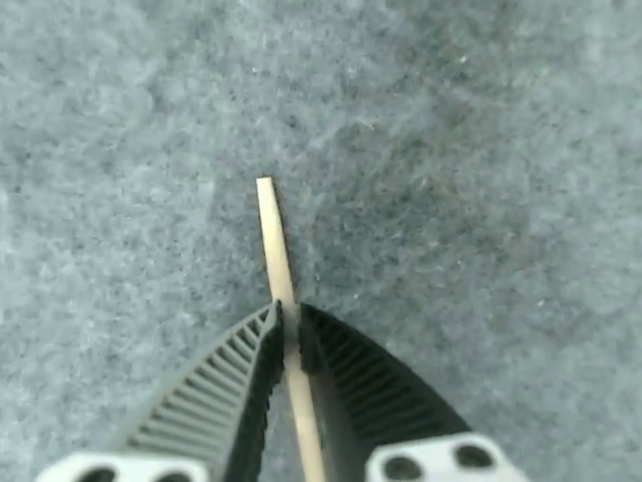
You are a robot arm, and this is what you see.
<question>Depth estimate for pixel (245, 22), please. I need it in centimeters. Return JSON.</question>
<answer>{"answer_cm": 11.2}</answer>
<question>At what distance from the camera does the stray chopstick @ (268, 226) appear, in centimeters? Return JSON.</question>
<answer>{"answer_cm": 11.9}</answer>
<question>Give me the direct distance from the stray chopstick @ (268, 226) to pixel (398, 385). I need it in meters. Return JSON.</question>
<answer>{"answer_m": 0.052}</answer>
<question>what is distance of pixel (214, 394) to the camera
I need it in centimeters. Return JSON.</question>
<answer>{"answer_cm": 9.2}</answer>
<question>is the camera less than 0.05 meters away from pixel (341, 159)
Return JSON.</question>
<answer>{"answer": false}</answer>
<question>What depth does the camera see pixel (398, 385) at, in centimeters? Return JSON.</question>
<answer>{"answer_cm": 9.3}</answer>
